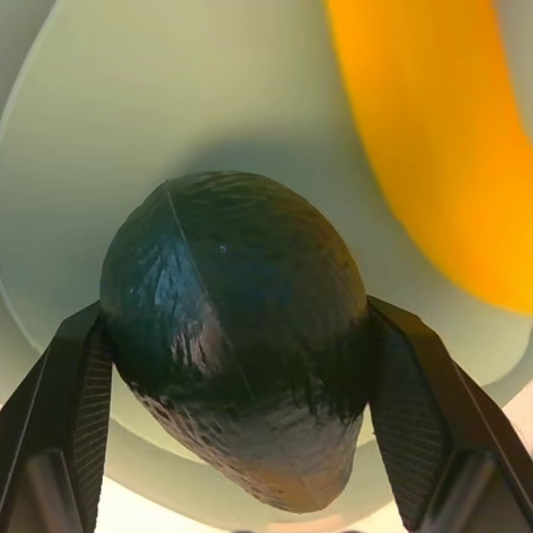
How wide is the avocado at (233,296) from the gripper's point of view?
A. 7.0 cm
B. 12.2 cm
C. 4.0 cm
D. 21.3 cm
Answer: A.
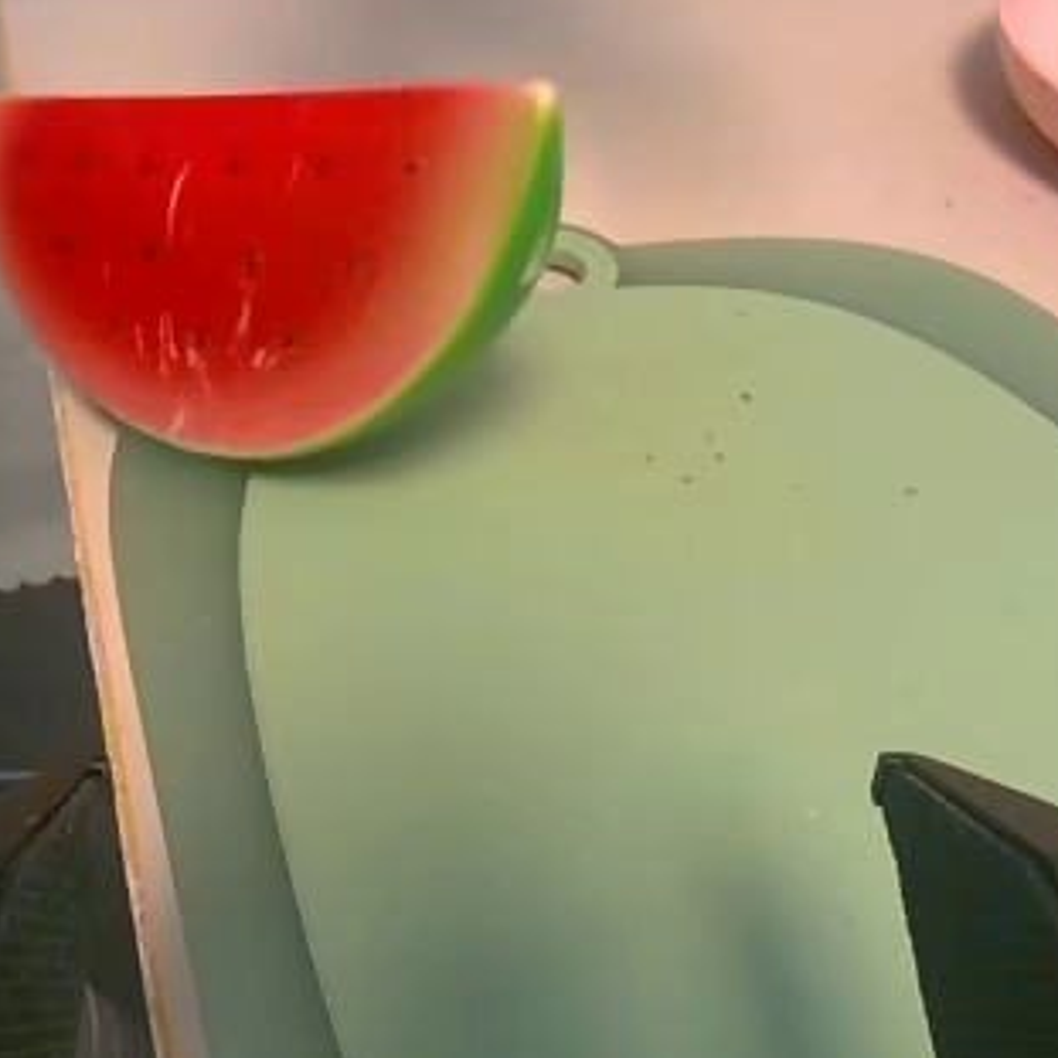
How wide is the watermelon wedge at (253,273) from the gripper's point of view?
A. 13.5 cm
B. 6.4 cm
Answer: B.
